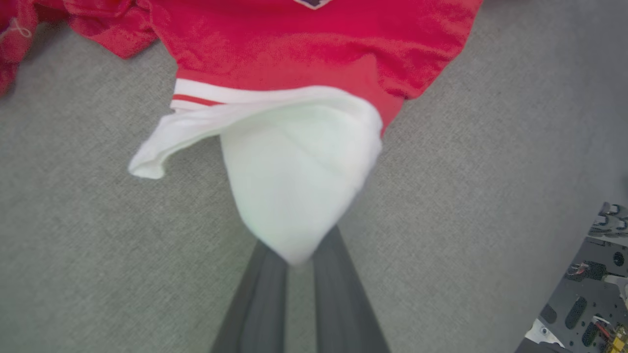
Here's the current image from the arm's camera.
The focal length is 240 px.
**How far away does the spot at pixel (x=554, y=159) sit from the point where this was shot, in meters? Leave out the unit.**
0.17

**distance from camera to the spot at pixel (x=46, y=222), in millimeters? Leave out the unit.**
131

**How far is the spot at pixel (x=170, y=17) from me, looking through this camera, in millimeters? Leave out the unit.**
139

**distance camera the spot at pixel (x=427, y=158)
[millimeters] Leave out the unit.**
154

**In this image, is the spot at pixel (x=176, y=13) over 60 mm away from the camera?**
Yes

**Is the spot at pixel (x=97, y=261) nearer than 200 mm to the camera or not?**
Yes

